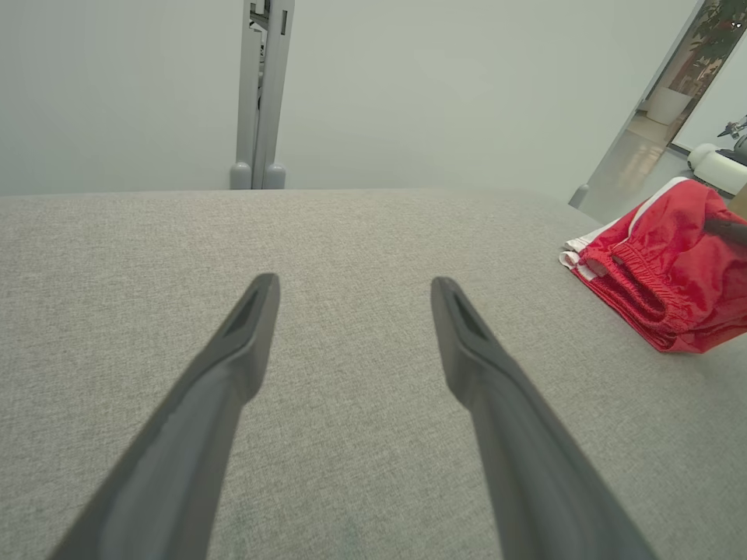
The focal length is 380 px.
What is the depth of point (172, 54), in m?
0.567
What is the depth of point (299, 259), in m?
0.305
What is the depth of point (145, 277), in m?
0.253
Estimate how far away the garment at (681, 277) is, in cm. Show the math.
Real size ≈ 14.7 cm
Edge pixels: (631, 210), (729, 340)
Size in pixels = √((729 − 631)² + (340 − 210)²) = 163 px
Distance = focal length × real size / size in pixels = 380 × 14.7 / 163 = 34.3 cm
